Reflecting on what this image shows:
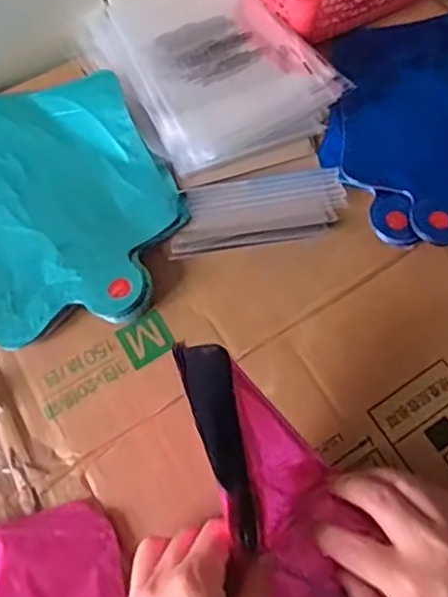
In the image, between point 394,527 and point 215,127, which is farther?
point 215,127

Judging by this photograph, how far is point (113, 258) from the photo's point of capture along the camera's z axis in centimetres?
49.2

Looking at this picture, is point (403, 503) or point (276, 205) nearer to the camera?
point (403, 503)

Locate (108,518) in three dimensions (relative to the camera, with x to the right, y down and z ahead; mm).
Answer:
(-70, 132, 432)

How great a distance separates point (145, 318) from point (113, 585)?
0.550 feet

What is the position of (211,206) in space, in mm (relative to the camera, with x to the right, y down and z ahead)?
(-9, -74, 515)

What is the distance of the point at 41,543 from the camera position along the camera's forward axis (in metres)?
0.421

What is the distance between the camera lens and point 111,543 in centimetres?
42.4

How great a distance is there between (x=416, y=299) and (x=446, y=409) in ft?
0.258

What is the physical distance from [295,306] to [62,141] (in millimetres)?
242

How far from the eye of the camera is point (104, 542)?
42.3 cm

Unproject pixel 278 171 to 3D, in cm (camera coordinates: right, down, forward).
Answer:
(4.5, -10.5, 52.7)

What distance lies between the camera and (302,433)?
44.4 centimetres

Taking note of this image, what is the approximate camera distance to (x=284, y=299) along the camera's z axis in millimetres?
477

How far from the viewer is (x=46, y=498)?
1.450 ft

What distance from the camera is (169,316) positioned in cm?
49.4

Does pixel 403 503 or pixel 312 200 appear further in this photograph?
pixel 312 200

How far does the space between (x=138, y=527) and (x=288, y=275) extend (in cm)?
19.2

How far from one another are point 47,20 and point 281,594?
575 millimetres

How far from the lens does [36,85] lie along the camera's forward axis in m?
0.583
